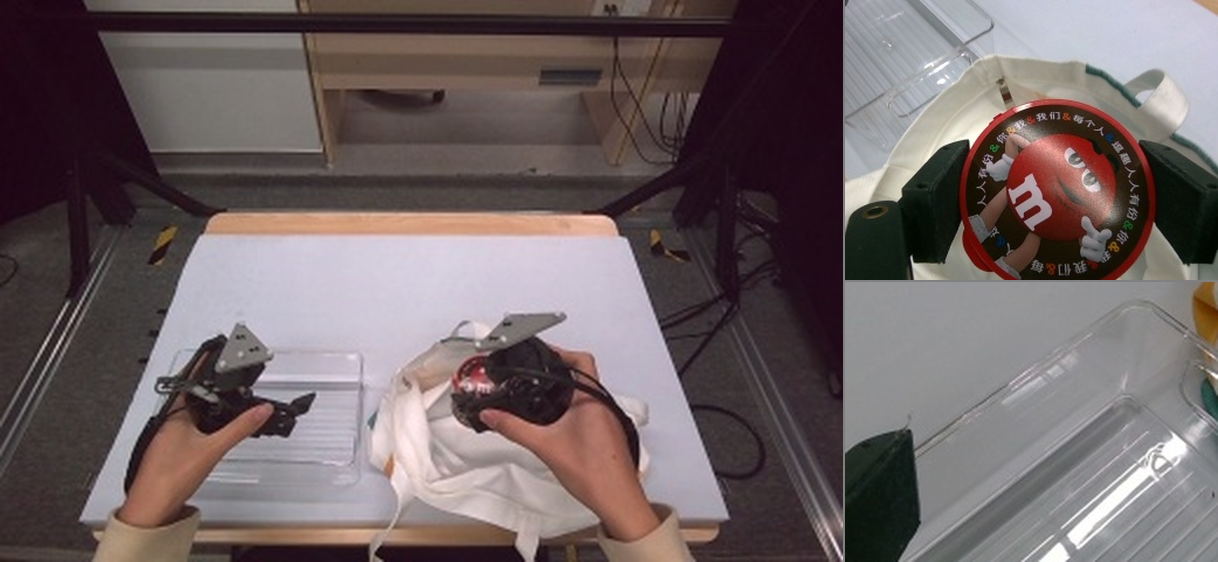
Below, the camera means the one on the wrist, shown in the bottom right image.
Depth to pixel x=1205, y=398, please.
227 mm

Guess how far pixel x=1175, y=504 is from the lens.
208 mm

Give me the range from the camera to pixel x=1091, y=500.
215 mm

